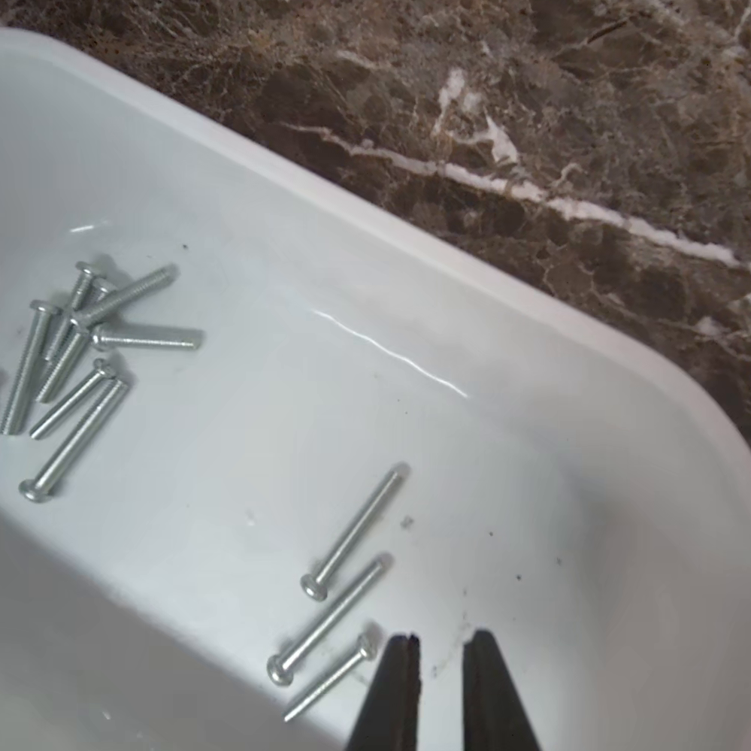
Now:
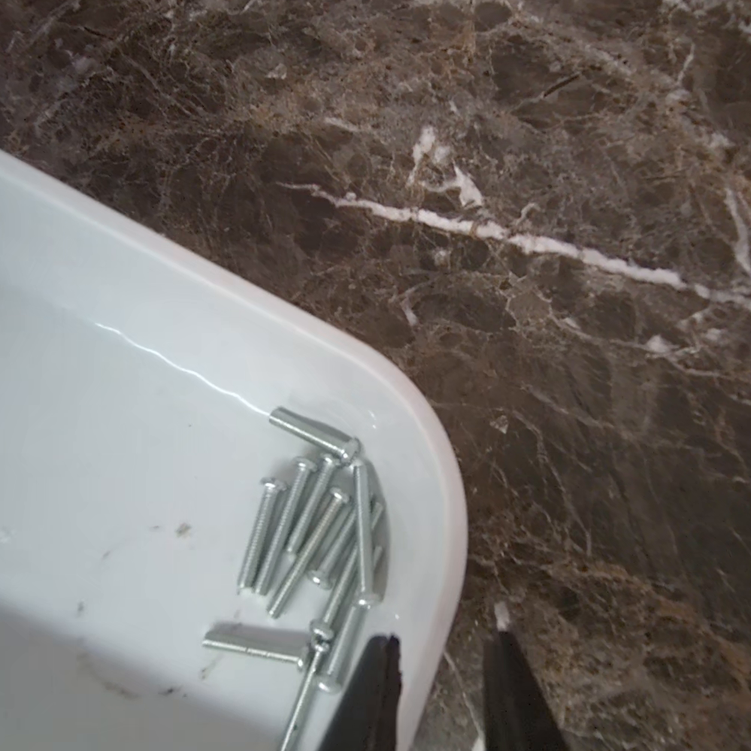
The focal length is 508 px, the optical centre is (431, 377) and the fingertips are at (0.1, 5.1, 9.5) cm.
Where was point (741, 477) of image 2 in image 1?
out of view
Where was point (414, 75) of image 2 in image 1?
[441, 8]
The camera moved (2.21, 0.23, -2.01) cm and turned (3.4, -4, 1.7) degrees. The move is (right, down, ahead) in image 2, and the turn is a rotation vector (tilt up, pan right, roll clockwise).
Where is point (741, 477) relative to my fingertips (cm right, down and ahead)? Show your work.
In image 1: out of view, so can't triangulate
Estimated depth: about 17.0 cm
Right of the camera: about 10.4 cm
Down from the camera: about 3.1 cm
Offset = (right, down, depth) - fingertips = (10.4, 3.1, 17.0) - (0.1, 5.1, 9.5) = (10.3, -2.0, 7.5) cm
Is that point where the fingertips would close? no
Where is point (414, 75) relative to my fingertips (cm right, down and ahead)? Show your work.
In image 1: (441, 8)
Lens distortion: small
With the camera's turn undone = (441, 8) rotated by (-3.4, 4, -1.7) degrees = (465, 51)
Parallax in x = 465 - 414 = 51 px
Pixels from centre = 465 - 431 = 34 px
Depth = (focal length * move right - pixels from centre * move ahead) / parallax = (508 * 2.21 - 34 * (-2.01)) / 51 = (1122.68 - (-68.34)) / 51 = 1191.02 / 51 = 23.4 cm
Right of the camera: about -0.8 cm
Down from the camera: about -13.0 cm
Offset = (right, down, depth) - fingertips = (-0.8, -13.0, 23.4) - (0.1, 5.1, 9.5) = (-0.9, -18.1, 13.9) cm
Is that point where the fingertips would close? no
